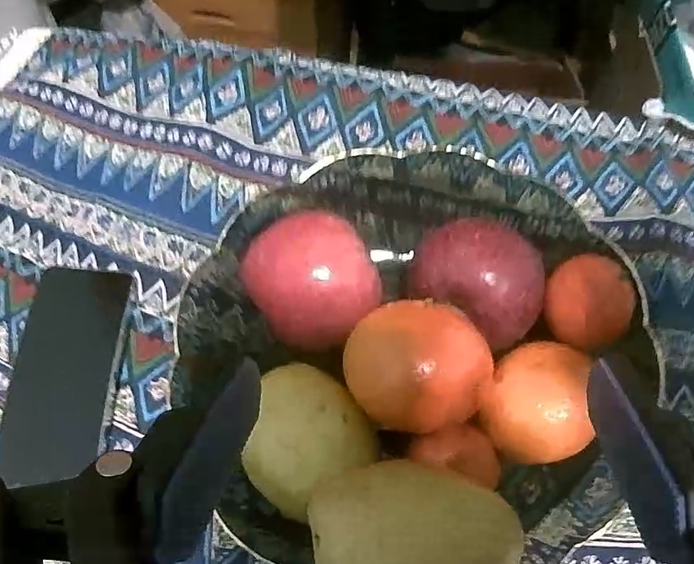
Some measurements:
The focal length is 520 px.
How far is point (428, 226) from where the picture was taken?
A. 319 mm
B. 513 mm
A.
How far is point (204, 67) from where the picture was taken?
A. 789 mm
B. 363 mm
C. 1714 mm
B.
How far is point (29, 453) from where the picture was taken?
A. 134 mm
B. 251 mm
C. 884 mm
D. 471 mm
B.
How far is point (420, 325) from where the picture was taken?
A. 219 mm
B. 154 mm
A.
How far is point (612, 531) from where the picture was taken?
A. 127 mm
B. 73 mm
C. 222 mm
C.
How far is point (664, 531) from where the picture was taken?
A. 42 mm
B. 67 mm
B.
